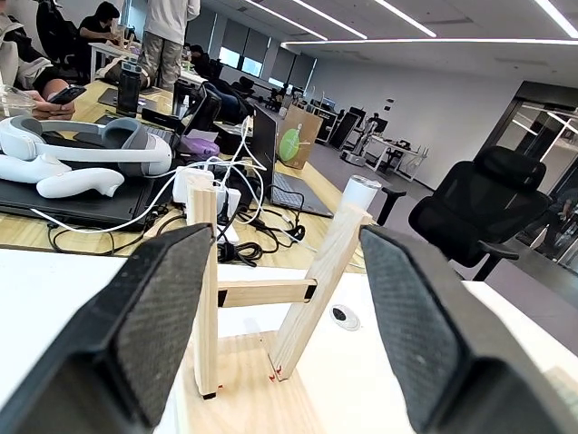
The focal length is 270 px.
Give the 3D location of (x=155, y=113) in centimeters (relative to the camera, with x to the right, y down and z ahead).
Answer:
(-57.2, -44.4, 119.3)

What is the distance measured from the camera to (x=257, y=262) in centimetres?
56.3

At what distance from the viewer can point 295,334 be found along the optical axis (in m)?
0.302

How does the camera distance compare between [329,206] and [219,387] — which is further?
[329,206]

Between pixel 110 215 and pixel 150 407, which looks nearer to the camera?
pixel 150 407

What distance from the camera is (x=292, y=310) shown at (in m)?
0.310

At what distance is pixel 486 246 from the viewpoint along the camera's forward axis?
1.197 metres

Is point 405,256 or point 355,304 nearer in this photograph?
point 405,256

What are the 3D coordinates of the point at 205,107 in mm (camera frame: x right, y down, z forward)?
(-287, -375, 956)

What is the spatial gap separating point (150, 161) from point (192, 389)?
19.38 inches

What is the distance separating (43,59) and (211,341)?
4.012ft

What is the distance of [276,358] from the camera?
0.324m

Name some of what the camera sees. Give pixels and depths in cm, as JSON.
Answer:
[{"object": "green-marked board", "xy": [290, 144], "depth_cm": 135.3}]

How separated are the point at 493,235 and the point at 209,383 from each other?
1.677 metres

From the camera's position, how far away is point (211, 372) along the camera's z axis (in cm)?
26.1

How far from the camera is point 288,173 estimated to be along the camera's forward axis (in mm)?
1258

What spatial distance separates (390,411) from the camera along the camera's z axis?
358 mm

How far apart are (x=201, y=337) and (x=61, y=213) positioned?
37.9cm
